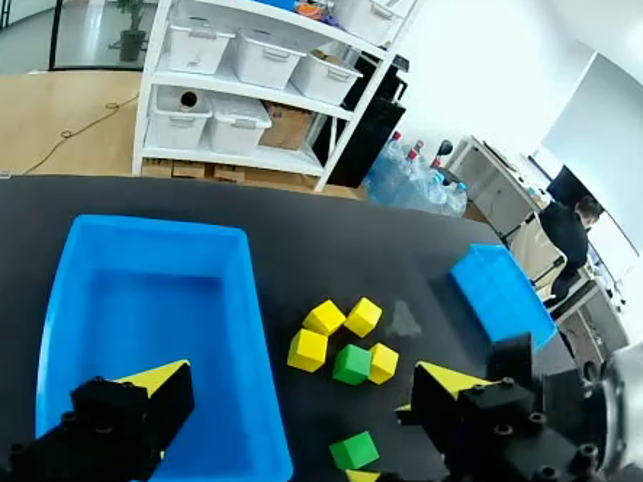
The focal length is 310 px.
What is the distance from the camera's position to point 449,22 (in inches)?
65.53

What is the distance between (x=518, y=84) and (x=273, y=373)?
3.17m

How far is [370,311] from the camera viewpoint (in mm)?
353

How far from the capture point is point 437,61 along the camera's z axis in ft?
6.19

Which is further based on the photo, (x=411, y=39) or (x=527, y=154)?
(x=527, y=154)

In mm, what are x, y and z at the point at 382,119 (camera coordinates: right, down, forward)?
(391, -765, 1801)

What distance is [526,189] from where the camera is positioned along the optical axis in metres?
1.92

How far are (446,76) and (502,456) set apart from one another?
2540 mm

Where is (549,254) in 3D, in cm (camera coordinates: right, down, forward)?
(129.0, 6.0, 137.4)

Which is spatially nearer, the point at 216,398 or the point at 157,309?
the point at 216,398

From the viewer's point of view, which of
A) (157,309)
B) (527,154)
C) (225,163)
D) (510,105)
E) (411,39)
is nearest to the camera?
(157,309)

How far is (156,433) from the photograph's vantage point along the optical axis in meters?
0.06

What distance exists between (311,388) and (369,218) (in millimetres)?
347

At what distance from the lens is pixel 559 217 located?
1.39 metres

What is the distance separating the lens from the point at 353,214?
542 millimetres

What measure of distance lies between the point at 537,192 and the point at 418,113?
1107 mm

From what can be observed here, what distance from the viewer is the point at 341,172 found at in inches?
79.20

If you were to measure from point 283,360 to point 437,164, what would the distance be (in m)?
2.10

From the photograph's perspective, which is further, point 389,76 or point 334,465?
point 389,76

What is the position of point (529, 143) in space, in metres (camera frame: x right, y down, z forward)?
(2.381, -1.136, 2.777)

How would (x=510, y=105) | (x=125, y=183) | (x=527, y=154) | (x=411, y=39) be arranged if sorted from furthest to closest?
(x=527, y=154) → (x=510, y=105) → (x=411, y=39) → (x=125, y=183)

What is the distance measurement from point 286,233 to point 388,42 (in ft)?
4.81

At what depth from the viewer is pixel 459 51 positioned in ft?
6.09
